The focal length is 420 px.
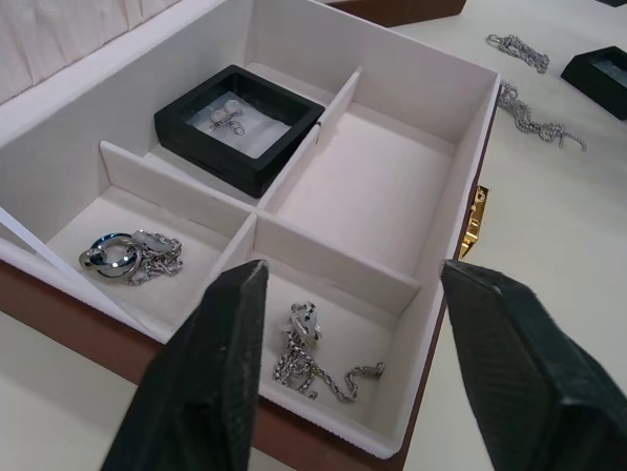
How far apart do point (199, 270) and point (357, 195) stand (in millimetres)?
101

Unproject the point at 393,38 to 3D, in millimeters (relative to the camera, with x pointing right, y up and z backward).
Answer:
(48, 118, -246)

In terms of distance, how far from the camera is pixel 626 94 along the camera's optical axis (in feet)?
1.121

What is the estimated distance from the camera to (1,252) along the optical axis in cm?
12.1

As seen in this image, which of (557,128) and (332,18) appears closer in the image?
(332,18)

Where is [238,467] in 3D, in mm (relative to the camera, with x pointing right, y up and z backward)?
(-12, -38, -68)

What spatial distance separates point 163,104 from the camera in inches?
8.84

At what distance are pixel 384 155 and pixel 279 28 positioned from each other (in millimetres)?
110

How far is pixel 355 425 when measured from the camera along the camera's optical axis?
0.116 m

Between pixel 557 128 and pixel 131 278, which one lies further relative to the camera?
pixel 557 128

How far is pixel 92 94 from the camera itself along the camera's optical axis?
0.182 m

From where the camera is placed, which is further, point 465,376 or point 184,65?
point 184,65

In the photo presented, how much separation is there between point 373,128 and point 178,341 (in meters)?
0.230

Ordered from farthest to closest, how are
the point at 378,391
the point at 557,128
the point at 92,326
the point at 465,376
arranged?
the point at 557,128 > the point at 378,391 > the point at 92,326 > the point at 465,376

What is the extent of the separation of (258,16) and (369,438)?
26.2 centimetres

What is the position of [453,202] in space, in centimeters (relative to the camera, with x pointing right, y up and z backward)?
(6.7, 1.6, -19.7)

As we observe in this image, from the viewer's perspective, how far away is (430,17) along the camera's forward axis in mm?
399

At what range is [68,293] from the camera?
0.391ft

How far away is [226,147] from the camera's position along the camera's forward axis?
214mm

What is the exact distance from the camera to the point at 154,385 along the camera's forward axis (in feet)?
0.216

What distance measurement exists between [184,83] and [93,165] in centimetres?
7.4

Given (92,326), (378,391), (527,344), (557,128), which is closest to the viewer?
(527,344)
